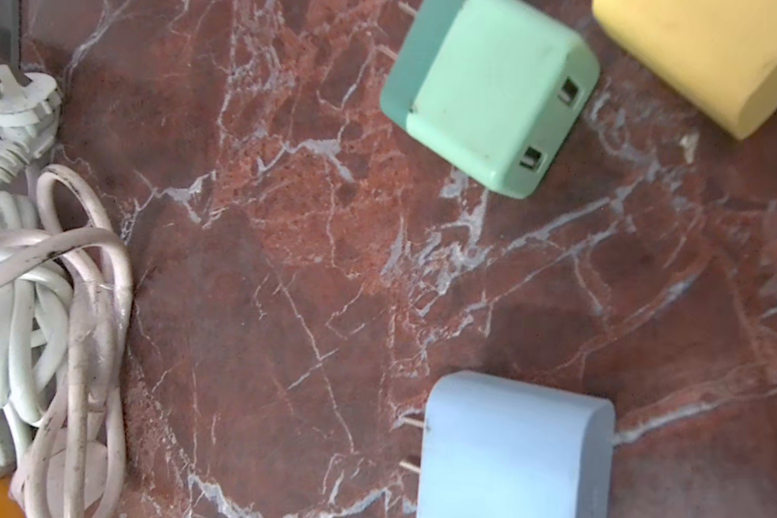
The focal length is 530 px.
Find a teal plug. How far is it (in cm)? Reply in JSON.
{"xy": [493, 76], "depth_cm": 13.2}
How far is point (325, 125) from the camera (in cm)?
19.7
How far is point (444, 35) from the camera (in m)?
0.139
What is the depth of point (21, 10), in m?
0.334
